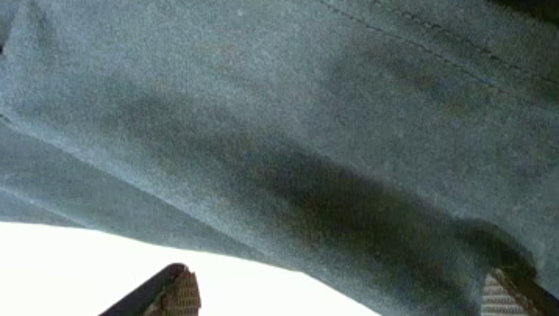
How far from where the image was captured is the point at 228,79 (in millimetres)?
166

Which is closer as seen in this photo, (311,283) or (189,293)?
(189,293)

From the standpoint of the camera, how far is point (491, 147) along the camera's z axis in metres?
0.143

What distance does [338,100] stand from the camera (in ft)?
0.502

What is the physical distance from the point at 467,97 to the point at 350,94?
3.4 centimetres

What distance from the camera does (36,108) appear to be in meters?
0.193

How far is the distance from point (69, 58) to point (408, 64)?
0.119 metres

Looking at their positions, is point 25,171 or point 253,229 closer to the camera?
point 253,229

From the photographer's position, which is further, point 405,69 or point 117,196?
point 117,196

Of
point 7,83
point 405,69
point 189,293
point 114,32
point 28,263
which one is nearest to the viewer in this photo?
point 189,293

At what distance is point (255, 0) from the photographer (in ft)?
0.493

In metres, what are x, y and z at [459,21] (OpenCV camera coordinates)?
(0.049, -0.037, 0.131)

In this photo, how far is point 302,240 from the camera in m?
0.172

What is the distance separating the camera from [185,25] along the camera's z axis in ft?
0.533

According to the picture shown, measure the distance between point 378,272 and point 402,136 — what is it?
0.153ft

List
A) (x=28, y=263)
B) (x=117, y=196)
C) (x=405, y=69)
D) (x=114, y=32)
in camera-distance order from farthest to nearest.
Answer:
(x=28, y=263), (x=117, y=196), (x=114, y=32), (x=405, y=69)

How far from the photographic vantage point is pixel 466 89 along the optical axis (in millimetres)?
138

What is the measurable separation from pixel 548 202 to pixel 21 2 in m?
0.189

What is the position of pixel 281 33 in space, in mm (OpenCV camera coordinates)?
(1, -37, 151)

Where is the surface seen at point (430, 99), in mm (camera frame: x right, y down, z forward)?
(44, -17, 143)

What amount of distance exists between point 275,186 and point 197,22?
59 millimetres

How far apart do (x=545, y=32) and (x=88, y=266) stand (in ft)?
0.915

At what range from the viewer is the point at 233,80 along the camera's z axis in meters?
0.166
